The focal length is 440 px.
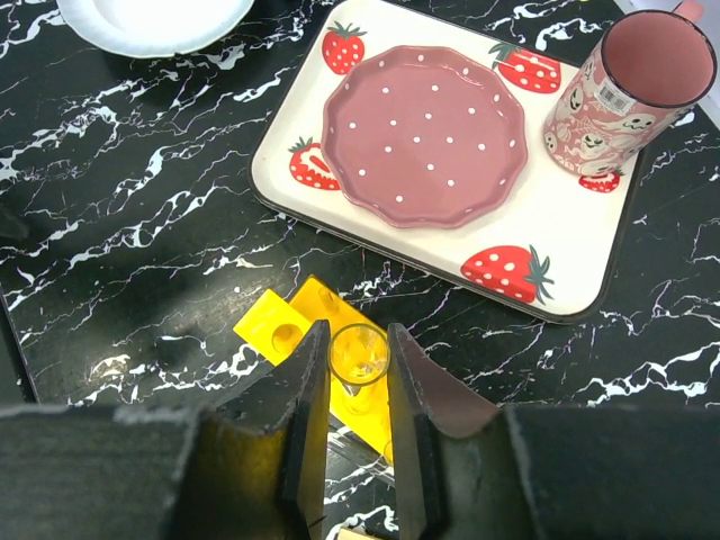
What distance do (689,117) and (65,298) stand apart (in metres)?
0.643

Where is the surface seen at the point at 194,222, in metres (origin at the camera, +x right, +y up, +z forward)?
(-0.164, 0.051, 0.423)

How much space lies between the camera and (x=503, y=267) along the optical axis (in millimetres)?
408

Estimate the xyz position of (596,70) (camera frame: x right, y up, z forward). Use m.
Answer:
(0.178, 0.156, 0.333)

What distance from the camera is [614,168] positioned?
41.3 cm

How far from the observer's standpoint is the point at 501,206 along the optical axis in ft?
1.387

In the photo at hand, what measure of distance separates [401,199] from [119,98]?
31.5 centimetres

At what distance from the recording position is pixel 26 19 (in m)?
0.480

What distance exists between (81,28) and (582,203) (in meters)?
0.518

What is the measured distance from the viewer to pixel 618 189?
0.424 metres

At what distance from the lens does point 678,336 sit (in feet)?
1.302

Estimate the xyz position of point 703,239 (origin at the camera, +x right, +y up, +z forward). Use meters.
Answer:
(0.327, 0.034, 0.420)

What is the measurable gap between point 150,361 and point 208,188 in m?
0.172

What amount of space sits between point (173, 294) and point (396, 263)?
208mm

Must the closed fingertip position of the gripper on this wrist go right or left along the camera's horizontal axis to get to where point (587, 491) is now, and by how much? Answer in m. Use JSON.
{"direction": "right", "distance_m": 0.017}

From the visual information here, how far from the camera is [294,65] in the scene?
1.526ft

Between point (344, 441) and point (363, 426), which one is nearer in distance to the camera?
point (363, 426)

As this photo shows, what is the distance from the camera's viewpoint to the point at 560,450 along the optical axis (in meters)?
0.032

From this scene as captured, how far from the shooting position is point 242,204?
1.402 ft

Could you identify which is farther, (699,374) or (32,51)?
(32,51)

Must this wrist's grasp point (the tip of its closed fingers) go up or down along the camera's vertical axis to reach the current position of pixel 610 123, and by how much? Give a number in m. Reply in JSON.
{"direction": "up", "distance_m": 0.140}

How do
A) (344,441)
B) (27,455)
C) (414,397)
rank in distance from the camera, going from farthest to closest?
1. (344,441)
2. (414,397)
3. (27,455)

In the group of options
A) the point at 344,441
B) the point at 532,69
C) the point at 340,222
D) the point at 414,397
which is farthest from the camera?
the point at 532,69

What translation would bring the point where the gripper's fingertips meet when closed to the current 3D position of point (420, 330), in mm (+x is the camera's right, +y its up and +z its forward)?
(52, -31, 249)

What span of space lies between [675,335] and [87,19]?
0.642 metres

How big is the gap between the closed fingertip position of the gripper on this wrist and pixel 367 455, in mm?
260
